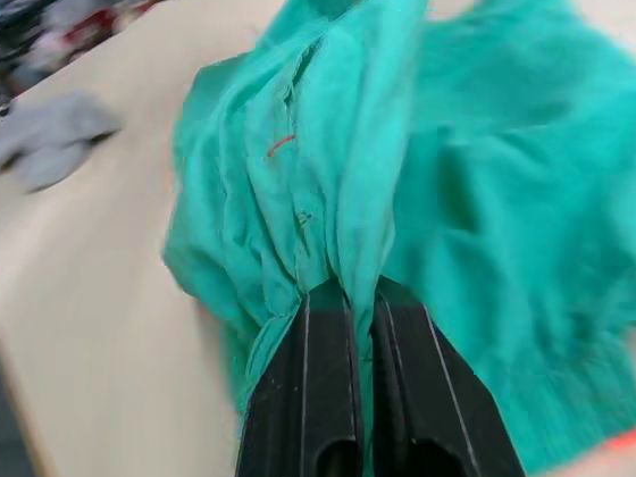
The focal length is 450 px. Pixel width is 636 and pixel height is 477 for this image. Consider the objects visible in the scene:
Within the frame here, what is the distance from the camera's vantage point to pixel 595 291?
0.470 feet

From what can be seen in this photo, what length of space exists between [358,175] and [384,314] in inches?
1.36

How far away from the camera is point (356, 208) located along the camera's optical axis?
9.2cm

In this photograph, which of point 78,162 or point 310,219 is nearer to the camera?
point 310,219

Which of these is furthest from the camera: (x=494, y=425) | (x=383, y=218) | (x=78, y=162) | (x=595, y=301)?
(x=78, y=162)

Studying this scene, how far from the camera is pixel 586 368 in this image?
5.45 inches

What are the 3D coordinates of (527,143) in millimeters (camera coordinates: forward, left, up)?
(175, -85, 38)

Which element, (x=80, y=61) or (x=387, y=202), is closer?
(x=387, y=202)

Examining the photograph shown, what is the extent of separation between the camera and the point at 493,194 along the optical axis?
0.538 feet

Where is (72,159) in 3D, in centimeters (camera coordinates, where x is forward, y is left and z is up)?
(43.8, 24.3, 7.8)

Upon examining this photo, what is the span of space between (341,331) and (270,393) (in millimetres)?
16

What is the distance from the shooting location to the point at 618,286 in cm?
14.1

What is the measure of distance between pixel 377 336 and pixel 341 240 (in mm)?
25

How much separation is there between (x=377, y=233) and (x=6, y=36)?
1.090 meters

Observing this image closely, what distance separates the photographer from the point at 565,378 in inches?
5.44

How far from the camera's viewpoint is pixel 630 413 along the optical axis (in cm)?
13.3

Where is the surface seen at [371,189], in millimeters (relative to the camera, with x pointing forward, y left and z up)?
(94, -11, 10)

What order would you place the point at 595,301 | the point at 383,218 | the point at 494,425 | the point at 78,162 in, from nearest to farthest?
the point at 494,425 → the point at 383,218 → the point at 595,301 → the point at 78,162

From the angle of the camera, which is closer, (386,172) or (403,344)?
(403,344)

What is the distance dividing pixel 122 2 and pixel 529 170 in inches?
36.76

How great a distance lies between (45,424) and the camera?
0.831 feet

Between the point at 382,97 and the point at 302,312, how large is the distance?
0.063 m

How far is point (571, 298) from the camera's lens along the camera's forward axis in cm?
14.5
